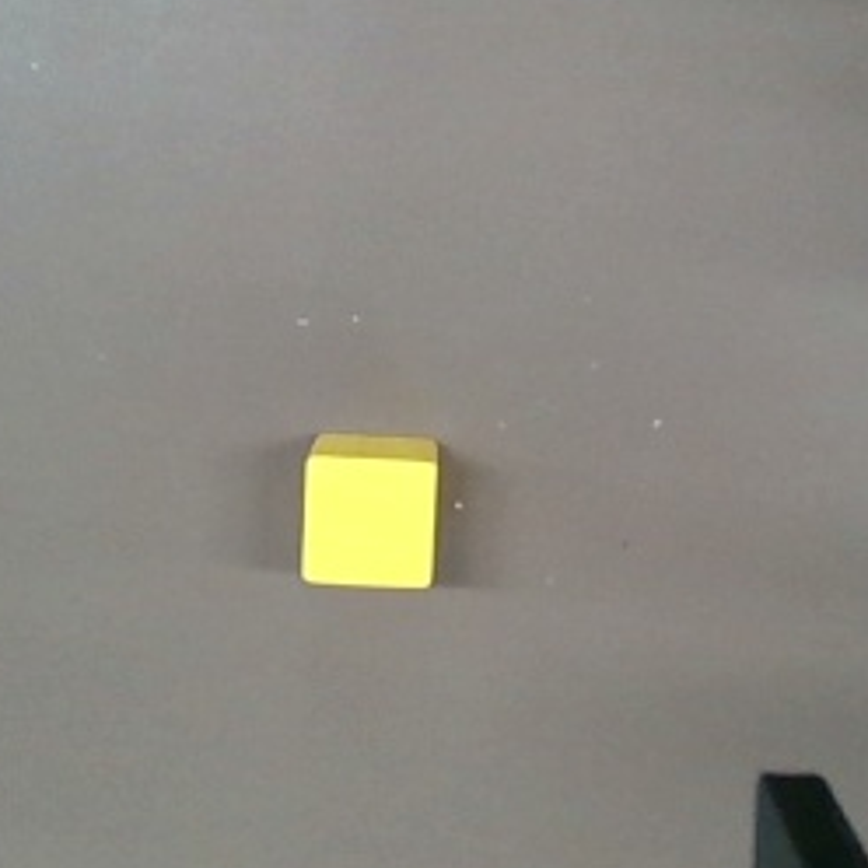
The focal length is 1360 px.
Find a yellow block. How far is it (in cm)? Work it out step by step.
Position in the image: (369, 484)
Edges: (367, 587), (374, 440)
Span in pixels = sqrt((374 - 367)^2 + (587 - 440)^2) = 147 px
Real span ≈ 5.6 cm
Depth = focal length * real span / span in pixels = 1360 * 5.6 / 147 = 51.8 cm
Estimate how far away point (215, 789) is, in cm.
58.0
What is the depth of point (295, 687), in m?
0.58
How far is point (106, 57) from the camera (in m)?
0.55
